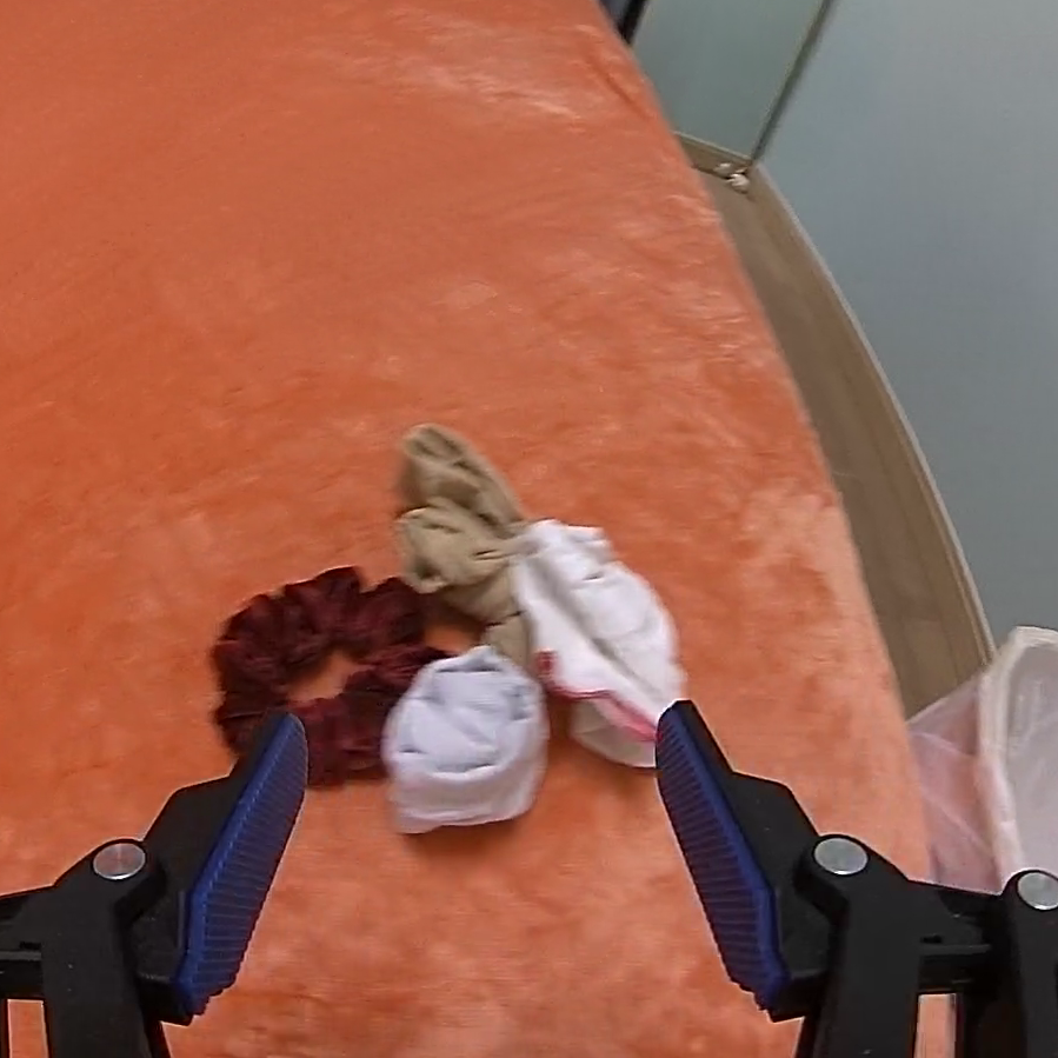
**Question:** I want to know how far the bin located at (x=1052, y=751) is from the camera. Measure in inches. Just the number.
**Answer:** 15.7

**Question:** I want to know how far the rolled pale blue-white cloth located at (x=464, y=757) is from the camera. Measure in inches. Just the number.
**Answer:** 8.0

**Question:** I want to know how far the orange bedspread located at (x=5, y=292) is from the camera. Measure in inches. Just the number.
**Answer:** 12.5

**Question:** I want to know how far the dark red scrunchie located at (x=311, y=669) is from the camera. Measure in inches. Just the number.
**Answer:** 10.2

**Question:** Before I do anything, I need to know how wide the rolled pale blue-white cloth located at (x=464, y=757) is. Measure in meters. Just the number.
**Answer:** 0.051

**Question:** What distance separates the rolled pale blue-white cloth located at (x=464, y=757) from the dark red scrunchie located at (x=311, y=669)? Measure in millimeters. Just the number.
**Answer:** 82

